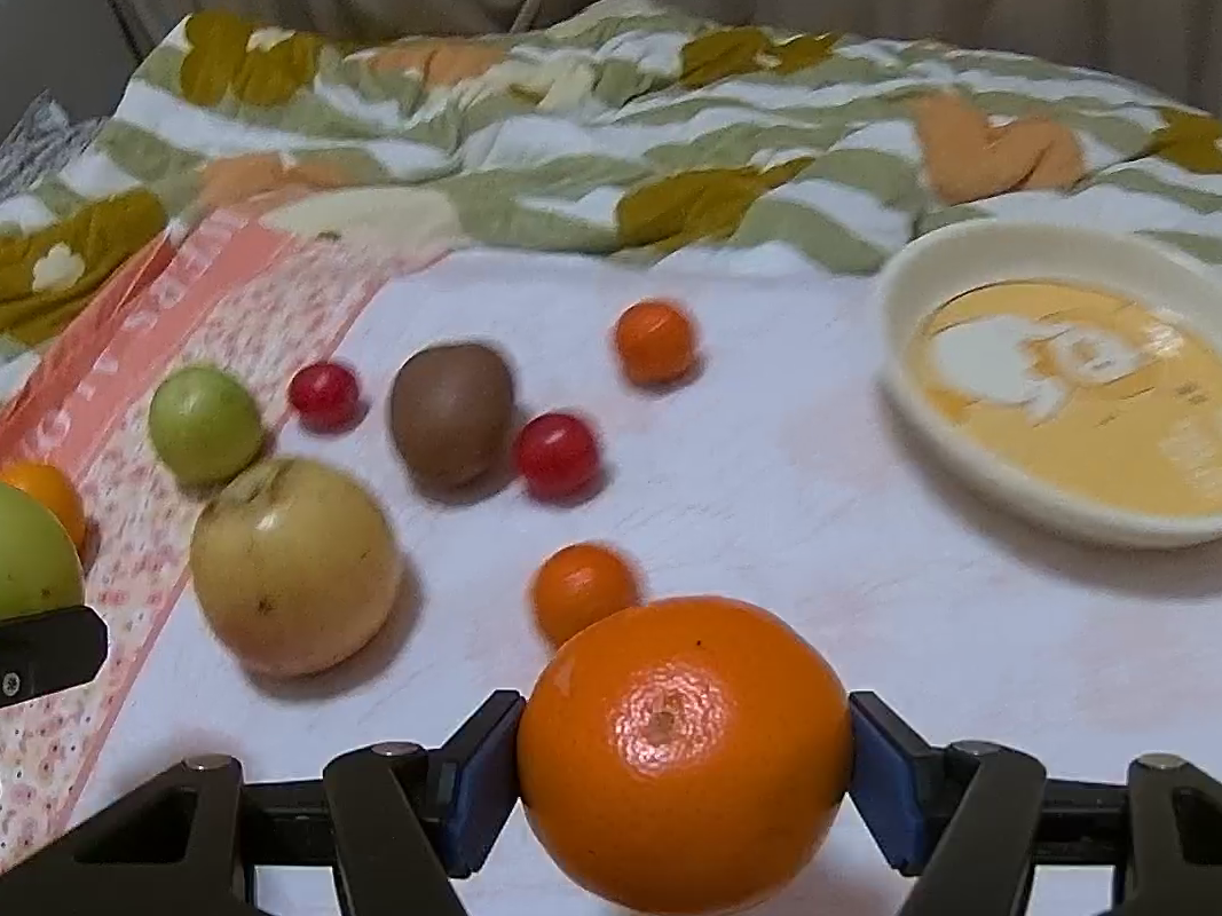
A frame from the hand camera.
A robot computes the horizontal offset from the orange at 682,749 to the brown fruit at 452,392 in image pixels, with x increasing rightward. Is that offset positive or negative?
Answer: Negative
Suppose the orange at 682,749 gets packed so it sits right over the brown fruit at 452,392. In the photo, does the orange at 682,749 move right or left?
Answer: Left
